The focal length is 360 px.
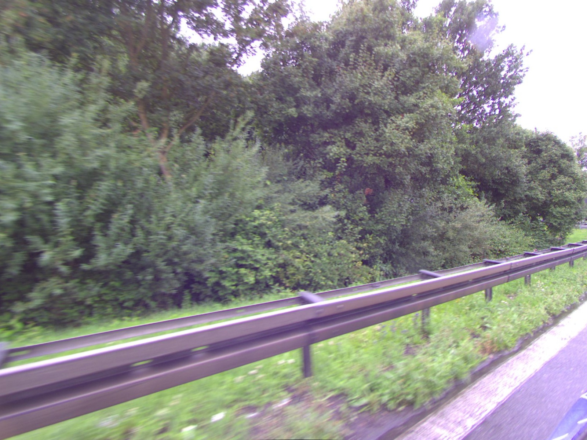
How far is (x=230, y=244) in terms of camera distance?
25.6 feet

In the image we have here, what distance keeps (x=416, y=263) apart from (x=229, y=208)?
792 cm

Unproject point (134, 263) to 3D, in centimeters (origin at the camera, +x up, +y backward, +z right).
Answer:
(-78, -690, -298)

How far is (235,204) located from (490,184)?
1719cm

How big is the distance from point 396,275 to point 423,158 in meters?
4.02

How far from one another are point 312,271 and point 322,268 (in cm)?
62

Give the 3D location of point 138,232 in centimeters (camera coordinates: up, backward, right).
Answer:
(-19, -584, -246)

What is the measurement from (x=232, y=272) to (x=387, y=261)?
21.4ft

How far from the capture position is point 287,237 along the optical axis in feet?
29.5

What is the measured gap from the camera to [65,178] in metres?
5.43

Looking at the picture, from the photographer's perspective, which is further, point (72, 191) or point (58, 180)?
point (72, 191)

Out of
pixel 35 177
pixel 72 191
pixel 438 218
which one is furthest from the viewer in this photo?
pixel 438 218

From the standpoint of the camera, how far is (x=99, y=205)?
5.84m

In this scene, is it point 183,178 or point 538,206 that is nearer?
point 183,178

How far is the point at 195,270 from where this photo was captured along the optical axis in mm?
6788

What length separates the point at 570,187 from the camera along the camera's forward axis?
65.2ft

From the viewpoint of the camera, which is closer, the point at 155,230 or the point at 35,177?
the point at 35,177

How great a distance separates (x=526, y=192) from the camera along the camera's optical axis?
2052 cm

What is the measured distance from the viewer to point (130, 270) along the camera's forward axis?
7.03m

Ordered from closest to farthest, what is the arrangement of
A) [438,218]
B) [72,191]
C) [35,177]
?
[35,177]
[72,191]
[438,218]

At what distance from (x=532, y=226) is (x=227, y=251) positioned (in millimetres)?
19063

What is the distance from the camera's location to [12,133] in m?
4.82

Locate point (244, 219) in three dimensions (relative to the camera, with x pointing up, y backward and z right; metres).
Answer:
(0.02, -7.74, -1.04)
